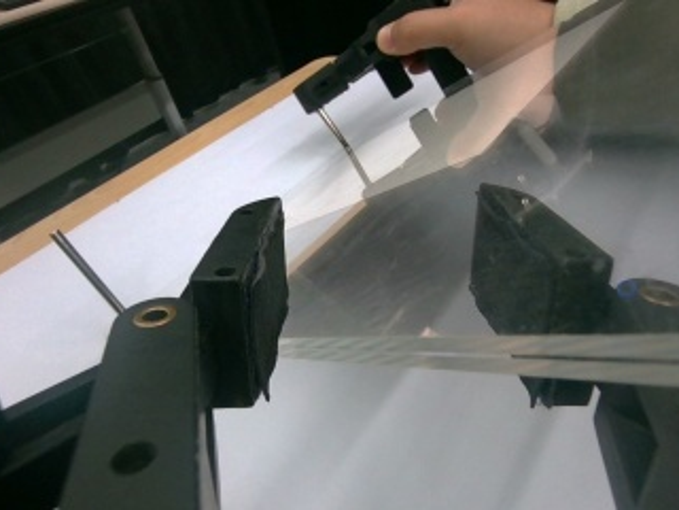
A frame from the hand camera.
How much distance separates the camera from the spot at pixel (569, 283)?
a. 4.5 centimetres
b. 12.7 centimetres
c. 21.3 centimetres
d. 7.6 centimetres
d
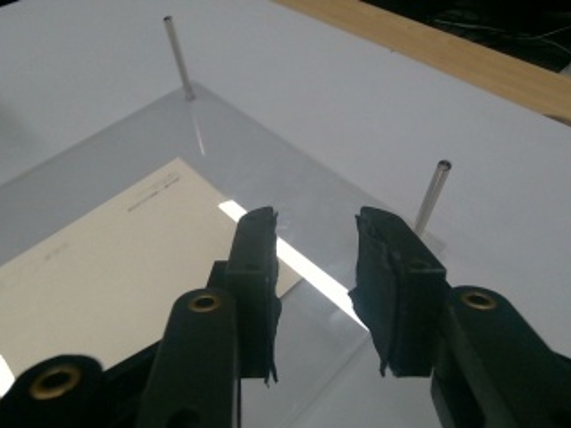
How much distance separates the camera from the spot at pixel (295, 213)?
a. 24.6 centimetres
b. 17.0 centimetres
a
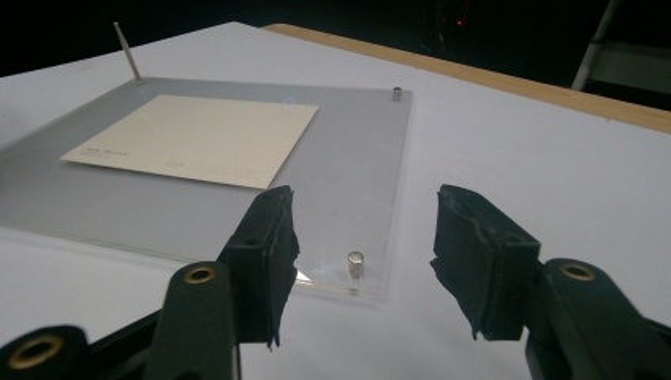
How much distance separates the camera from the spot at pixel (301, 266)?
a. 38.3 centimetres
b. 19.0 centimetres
b
